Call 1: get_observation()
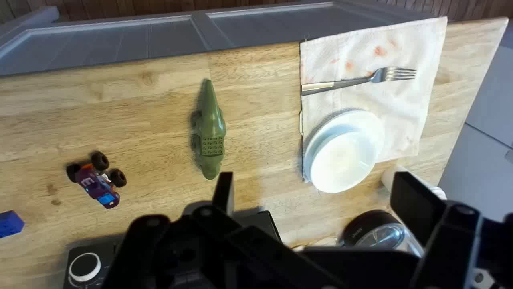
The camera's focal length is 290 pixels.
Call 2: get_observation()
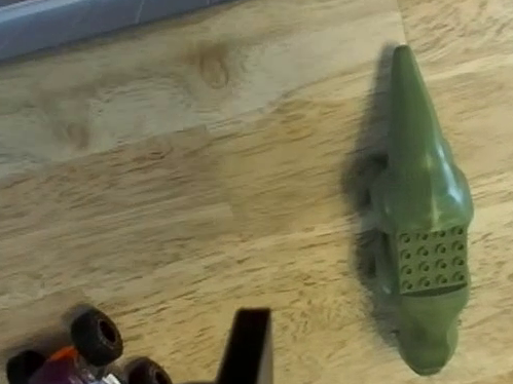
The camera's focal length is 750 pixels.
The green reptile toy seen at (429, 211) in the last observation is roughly 5 cm across.
